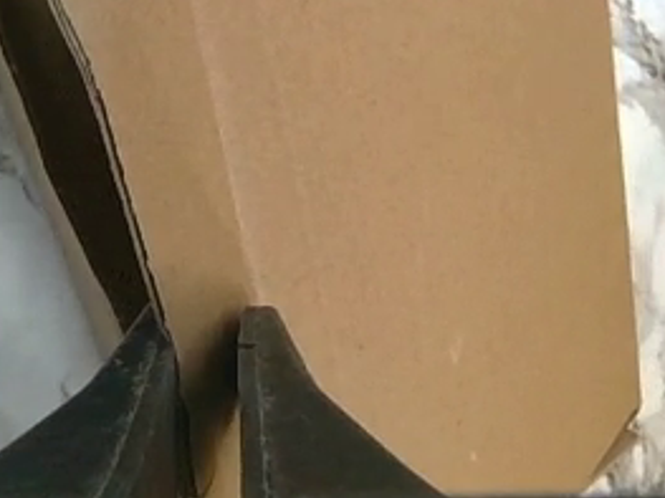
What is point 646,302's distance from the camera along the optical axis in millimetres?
337

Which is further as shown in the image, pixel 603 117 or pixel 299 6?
pixel 603 117

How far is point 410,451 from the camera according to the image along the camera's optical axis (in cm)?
19.4

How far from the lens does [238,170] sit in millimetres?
141

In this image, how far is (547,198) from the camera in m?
0.219

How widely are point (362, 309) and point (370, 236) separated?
1.3 centimetres

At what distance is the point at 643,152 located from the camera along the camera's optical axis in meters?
0.313

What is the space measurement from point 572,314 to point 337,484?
0.165 meters

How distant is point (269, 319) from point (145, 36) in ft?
0.133

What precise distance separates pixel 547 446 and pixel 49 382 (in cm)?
11.6

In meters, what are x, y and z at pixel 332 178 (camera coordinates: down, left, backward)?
(-0.011, 0.000, -0.159)

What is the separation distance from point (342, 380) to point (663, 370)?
216 mm

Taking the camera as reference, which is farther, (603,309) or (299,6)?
(603,309)

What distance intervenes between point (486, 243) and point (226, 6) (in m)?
0.087

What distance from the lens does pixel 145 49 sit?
122 millimetres

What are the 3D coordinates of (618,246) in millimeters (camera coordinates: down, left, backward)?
(-1, -70, -252)

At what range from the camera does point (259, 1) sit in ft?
0.454

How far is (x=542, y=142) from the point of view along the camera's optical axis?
0.697ft

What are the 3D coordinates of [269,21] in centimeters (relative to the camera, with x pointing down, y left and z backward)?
(-3.3, 0.9, -14.1)

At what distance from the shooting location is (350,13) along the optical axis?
0.507ft
